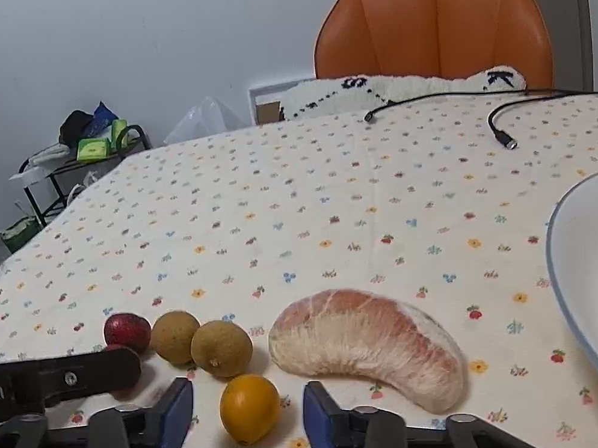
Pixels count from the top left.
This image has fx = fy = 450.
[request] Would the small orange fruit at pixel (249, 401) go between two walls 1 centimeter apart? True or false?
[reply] False.
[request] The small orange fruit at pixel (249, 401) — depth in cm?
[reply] It's about 15.8 centimeters away.
